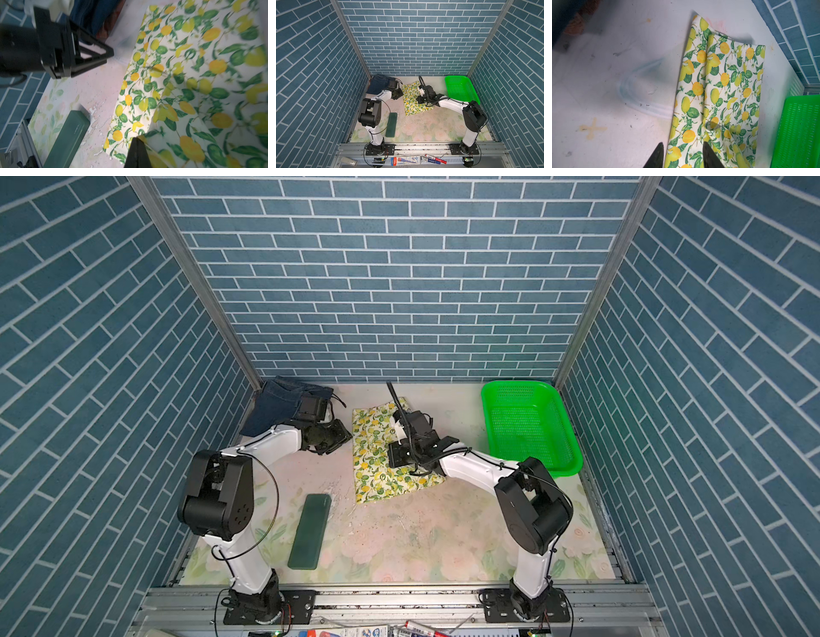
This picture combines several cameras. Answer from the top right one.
To bring the tool in line with the rust-red cloth located at x=575, y=26, nudge it left.
The remaining forward travel before the fingers are even with the rust-red cloth located at x=575, y=26 is 5.1 centimetres.
